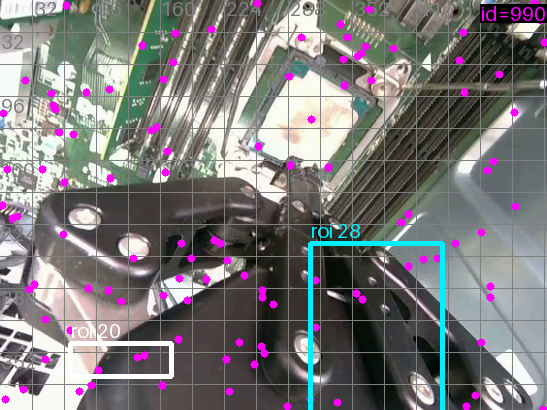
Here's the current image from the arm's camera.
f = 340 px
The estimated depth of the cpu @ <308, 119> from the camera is eighteen centimetres.
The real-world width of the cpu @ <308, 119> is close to four centimetres.
